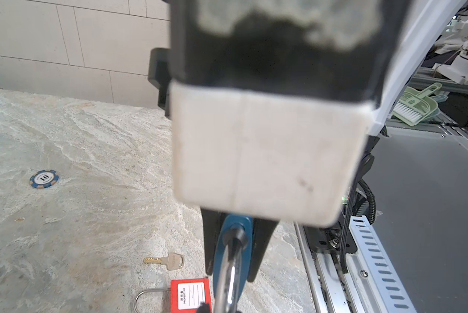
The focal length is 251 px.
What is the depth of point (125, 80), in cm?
65.3
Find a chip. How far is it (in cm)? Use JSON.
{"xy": [44, 178], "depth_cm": 41.5}
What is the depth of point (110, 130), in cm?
53.5
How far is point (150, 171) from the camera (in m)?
0.456
